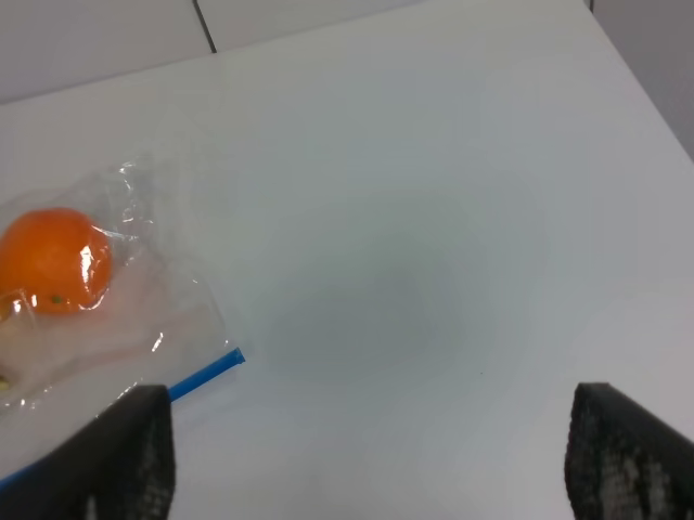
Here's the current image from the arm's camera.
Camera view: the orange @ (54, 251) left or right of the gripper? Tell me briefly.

The side of the gripper that the orange @ (54, 251) is on is the left.

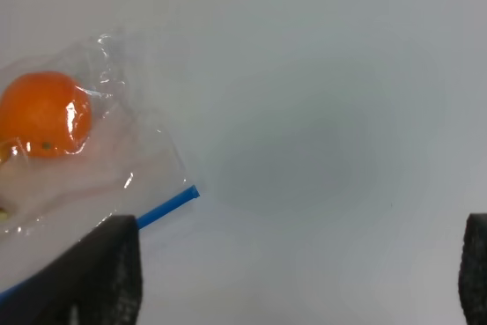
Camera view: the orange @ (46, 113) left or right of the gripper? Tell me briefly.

The side of the gripper that the orange @ (46, 113) is on is the left.

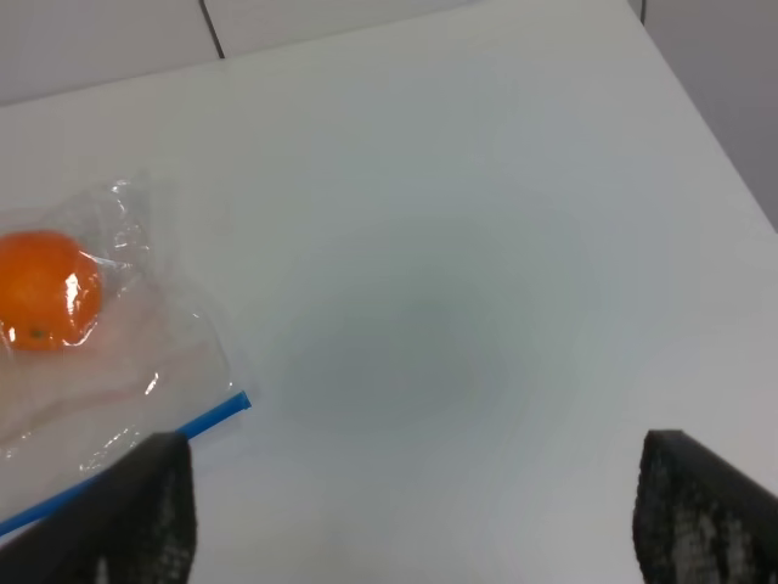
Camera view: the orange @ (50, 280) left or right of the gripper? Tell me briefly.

The side of the gripper that the orange @ (50, 280) is on is the left.

